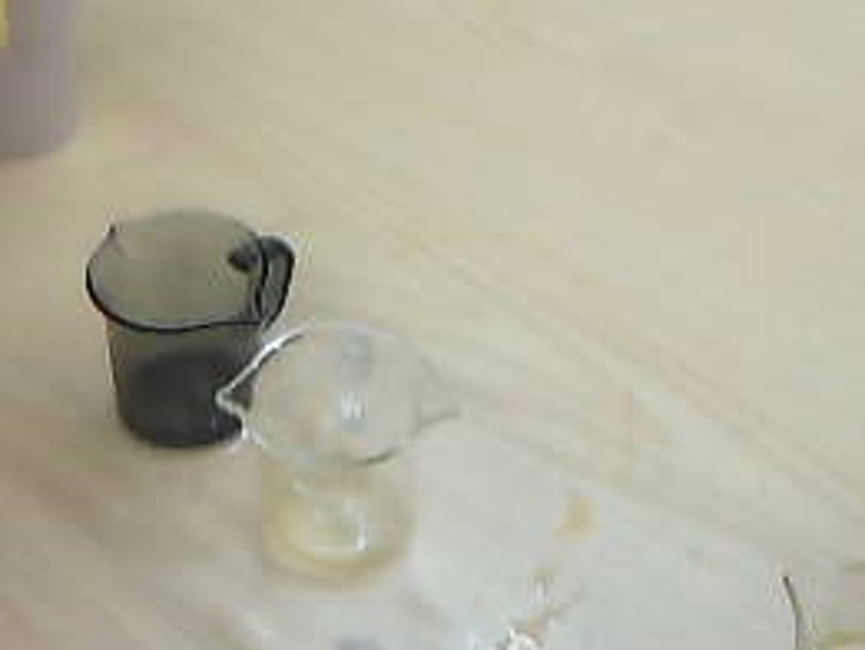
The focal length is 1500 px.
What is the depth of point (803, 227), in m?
0.64
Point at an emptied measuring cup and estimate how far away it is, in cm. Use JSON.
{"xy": [333, 399], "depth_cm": 53.4}
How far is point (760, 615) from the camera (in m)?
0.49
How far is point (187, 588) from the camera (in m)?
0.48
